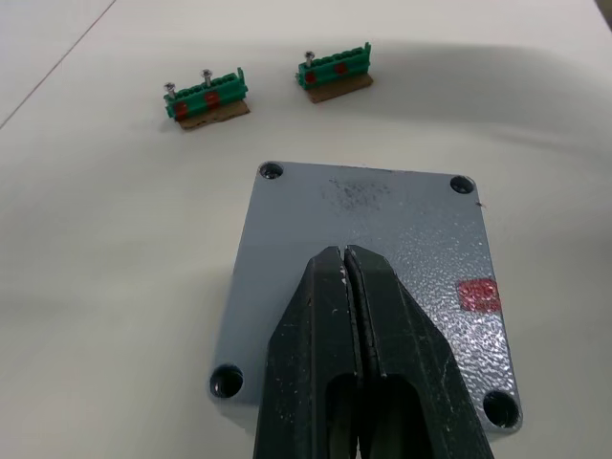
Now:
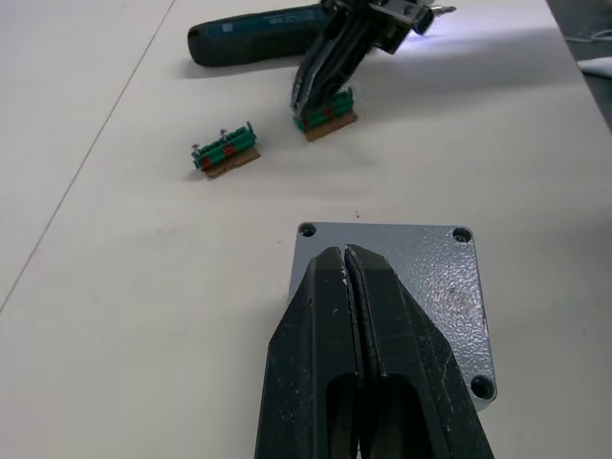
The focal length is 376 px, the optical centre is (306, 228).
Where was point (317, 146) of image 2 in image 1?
[322, 109]
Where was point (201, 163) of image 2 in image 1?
[175, 109]
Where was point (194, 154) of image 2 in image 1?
[168, 97]
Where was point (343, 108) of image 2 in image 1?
[357, 68]
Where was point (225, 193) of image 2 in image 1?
[202, 150]
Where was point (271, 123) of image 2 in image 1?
[269, 78]
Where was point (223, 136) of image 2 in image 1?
[206, 80]
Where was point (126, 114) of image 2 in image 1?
[90, 48]
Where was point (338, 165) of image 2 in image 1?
[345, 132]
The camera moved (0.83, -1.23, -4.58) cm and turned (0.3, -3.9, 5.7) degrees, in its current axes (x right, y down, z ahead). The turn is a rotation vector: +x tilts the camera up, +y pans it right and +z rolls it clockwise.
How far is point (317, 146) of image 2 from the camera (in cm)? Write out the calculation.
In image 1: (322, 109)
Lens distortion: small
With the camera's turn undone = (322, 109) rotated by (-0.3, 3.9, -5.7) degrees = (336, 108)
Disparity in y = 108 - 146 = -38 px
Pixels from centre = 108 - 228 = -120 px
Depth = (focal length * move down - pixels from centre * move ahead) / disparity = (376 * (-1.23) - (-120) * (-4.58)) / (-38) = (-462.48 - 549.6) / (-38) = -1012.08 / (-38) = 26.6 cm
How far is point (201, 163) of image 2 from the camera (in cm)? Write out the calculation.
In image 1: (175, 109)
Lens distortion: small
With the camera's turn undone = (175, 109) rotated by (-0.3, 3.9, -5.7) degrees = (193, 126)
Disparity in y = 126 - 163 = -37 px
Pixels from centre = 126 - 228 = -102 px
Depth = (focal length * move down - pixels from centre * move ahead) / disparity = (376 * (-1.23) - (-102) * (-4.58)) / (-37) = (-462.48 - 467.16) / (-37) = -929.64 / (-37) = 25.1 cm
